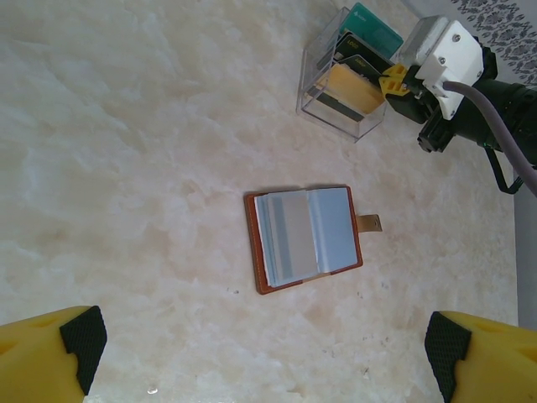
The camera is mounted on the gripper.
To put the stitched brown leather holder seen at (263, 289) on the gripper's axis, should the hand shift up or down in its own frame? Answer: Down.
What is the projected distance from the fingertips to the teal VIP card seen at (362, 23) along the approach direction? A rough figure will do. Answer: 37 cm.
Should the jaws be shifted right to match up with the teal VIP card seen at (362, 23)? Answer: Yes.
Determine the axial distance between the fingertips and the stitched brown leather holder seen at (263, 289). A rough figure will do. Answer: 19 cm.
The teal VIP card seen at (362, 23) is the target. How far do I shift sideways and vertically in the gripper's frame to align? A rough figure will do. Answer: Right 11 cm / up 9 cm.
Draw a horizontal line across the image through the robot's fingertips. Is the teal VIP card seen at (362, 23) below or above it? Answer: Above.
